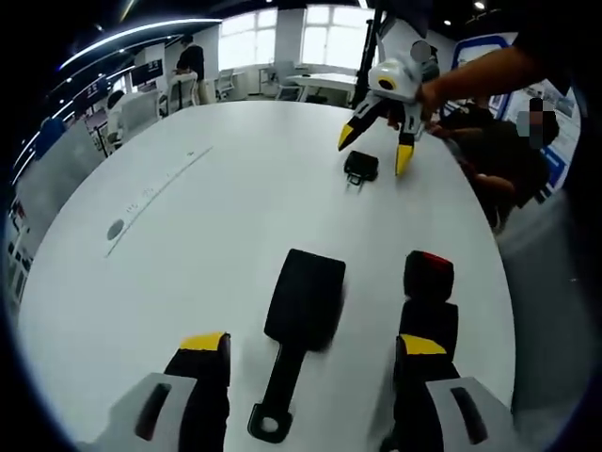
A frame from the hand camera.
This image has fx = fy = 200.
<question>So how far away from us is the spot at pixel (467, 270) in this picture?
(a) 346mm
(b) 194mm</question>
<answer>(b)</answer>
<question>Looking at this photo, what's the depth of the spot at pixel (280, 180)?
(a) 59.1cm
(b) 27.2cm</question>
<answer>(b)</answer>
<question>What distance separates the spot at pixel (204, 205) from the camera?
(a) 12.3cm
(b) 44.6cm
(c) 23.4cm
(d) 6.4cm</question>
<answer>(c)</answer>
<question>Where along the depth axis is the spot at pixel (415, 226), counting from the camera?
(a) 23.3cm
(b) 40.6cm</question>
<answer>(a)</answer>
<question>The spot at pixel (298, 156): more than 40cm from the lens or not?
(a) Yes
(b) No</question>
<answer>(b)</answer>
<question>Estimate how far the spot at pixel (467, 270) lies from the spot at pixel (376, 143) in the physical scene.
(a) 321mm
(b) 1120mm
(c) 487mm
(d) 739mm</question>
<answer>(a)</answer>
